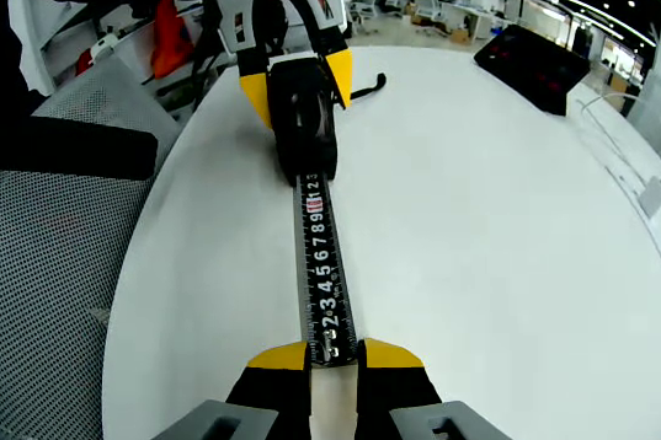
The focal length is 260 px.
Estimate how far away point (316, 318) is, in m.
0.123
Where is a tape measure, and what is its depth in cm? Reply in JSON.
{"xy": [330, 333], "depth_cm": 11.7}
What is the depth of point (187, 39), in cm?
91.9
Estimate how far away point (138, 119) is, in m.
0.250
